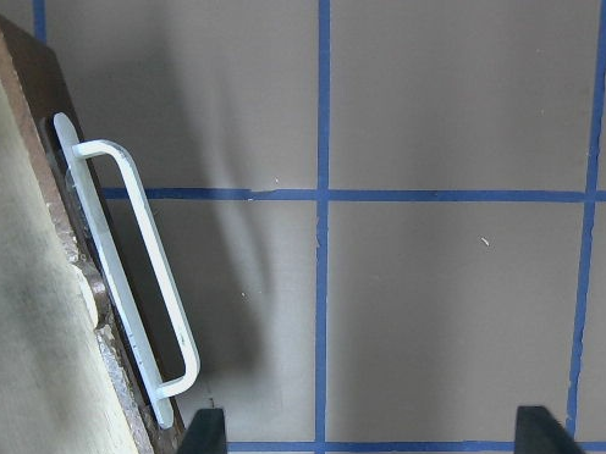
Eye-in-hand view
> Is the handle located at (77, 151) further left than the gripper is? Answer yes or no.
yes
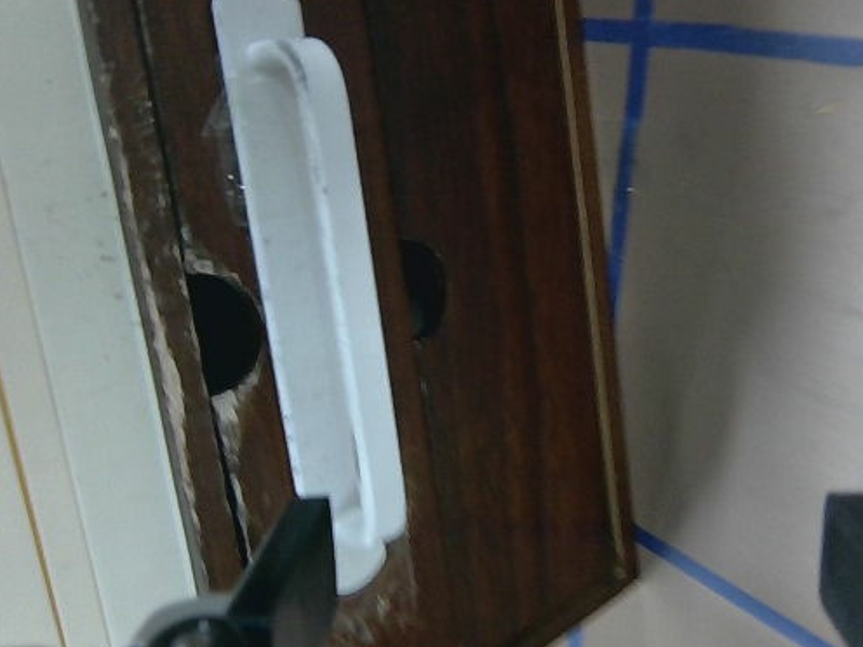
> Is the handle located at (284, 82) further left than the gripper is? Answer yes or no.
yes
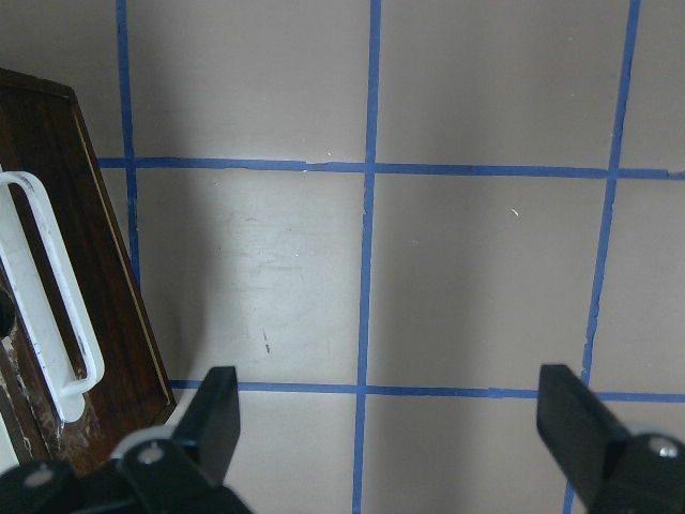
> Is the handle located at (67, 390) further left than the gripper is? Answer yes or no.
yes
